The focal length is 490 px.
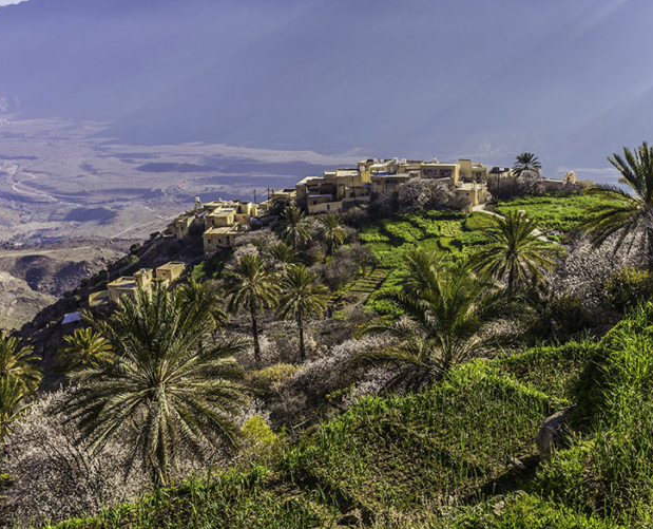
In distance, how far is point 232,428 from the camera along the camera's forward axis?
14.8 metres

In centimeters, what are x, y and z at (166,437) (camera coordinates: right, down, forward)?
(-437, 474, 1431)

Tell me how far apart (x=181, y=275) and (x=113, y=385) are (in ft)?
182

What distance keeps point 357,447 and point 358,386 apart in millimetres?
11583

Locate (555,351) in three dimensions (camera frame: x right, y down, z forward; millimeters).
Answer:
(6516, 2459, 13542)

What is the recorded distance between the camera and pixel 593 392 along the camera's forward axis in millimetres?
8852

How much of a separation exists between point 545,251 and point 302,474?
24.2m

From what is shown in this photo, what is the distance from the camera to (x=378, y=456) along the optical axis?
407 inches

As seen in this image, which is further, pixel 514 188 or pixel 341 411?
pixel 514 188

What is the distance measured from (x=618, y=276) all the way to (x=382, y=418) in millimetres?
13651

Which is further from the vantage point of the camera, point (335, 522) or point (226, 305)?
point (226, 305)

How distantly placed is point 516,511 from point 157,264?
79.3 meters

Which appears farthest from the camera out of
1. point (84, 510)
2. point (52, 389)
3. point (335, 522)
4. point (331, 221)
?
point (331, 221)

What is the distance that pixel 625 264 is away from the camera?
895 inches

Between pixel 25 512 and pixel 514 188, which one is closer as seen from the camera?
pixel 25 512

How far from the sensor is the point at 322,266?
176 feet

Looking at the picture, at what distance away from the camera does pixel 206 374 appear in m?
15.6

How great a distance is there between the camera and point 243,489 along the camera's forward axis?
957 cm

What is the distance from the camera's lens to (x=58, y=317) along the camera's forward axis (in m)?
76.6

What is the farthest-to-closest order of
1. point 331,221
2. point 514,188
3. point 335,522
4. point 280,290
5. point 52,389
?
point 514,188 > point 331,221 > point 52,389 > point 280,290 > point 335,522

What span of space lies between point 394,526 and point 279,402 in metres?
17.8

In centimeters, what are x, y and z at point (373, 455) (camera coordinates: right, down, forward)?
(102, 395, 1038)

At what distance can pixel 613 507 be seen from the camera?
5.95 meters
